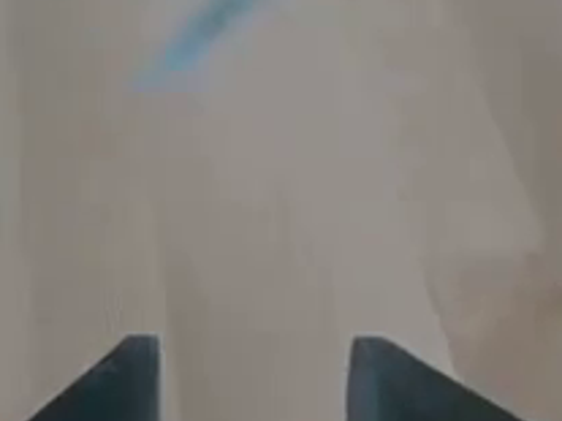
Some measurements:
the spot at (161, 199) camera depth:
13 inches
the spot at (332, 294) depth value:
12 inches
the spot at (39, 229) depth (from camera):
13 inches
